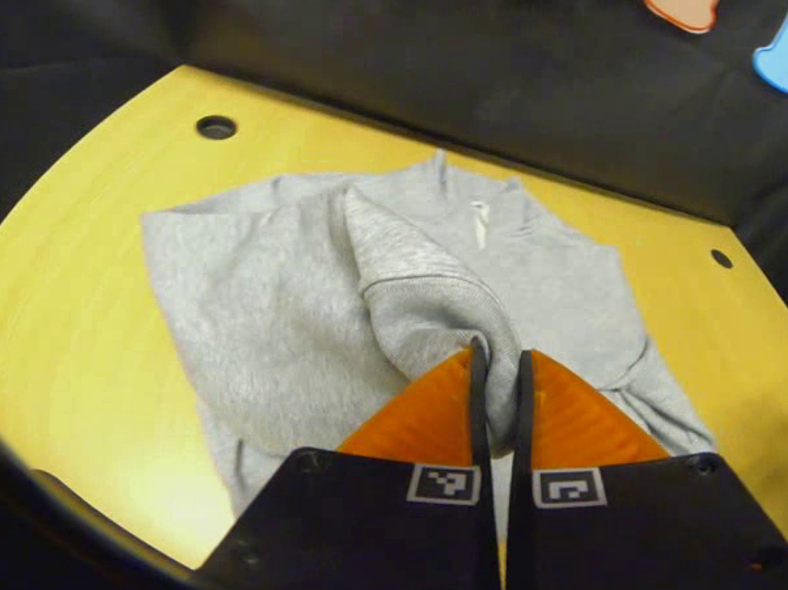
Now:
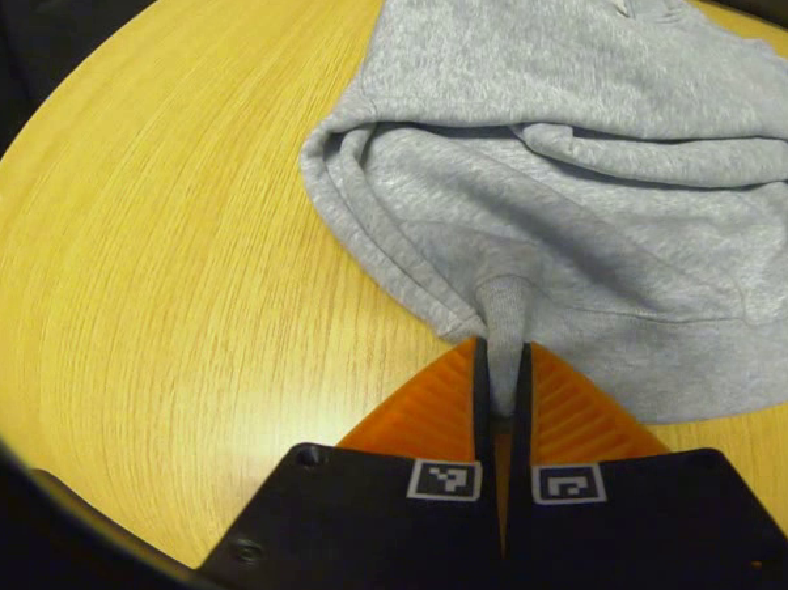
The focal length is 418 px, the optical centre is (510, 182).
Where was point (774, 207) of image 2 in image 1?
hidden
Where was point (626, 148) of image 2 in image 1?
hidden
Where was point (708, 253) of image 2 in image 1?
hidden
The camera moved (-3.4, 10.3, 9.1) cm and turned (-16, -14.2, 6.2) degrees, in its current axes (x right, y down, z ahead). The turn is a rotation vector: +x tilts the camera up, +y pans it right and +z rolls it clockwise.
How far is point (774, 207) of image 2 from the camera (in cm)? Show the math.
Match in image 1: hidden, so can't triangulate
Depth by eye ≈ 21.3 cm
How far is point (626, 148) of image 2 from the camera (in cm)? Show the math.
Match in image 1: hidden, so can't triangulate
Depth by eye ≈ 20.6 cm
